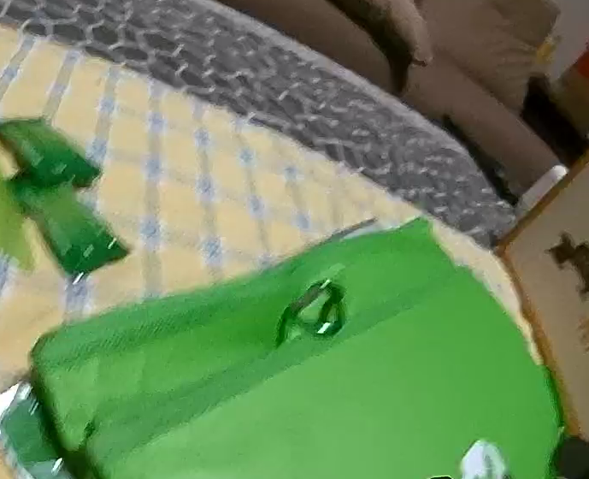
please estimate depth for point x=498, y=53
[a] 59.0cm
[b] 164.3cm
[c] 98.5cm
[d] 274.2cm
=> b
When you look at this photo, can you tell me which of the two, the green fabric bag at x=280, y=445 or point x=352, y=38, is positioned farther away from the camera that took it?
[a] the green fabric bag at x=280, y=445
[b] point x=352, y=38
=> b
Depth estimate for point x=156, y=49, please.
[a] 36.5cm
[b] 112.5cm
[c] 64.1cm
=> a
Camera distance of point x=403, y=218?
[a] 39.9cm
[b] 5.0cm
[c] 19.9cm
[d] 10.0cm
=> a
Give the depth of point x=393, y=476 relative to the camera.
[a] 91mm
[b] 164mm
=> b
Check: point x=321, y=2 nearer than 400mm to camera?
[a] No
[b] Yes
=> a
